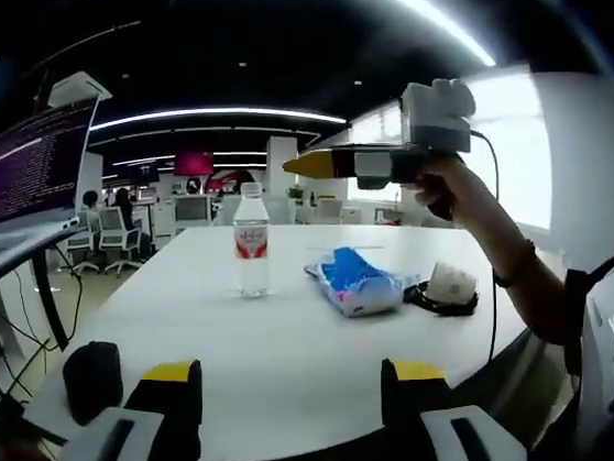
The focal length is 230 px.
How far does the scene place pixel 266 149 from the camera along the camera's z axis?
237.11 inches

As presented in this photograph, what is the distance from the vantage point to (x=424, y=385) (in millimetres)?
70

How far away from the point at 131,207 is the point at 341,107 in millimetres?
4113

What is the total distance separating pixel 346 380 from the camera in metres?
0.18

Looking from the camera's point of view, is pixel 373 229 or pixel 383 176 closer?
pixel 383 176

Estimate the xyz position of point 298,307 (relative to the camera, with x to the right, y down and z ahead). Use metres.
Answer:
(-0.012, 0.112, 0.329)

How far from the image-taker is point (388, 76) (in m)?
2.79

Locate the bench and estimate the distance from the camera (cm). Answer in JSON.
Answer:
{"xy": [280, 360], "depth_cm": 20.8}

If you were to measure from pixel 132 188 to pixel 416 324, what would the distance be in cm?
416.2

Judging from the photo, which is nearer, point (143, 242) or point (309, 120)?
point (143, 242)

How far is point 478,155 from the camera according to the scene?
211.4cm

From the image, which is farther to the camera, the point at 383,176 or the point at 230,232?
the point at 230,232

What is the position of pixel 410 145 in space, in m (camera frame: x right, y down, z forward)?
(0.095, -0.079, 0.189)

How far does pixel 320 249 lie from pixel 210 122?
5266mm

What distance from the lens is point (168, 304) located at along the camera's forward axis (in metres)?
0.30

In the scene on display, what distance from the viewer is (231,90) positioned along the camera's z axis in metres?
3.26

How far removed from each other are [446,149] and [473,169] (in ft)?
9.26

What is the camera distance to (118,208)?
2.18m

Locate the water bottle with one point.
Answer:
(250, 241)
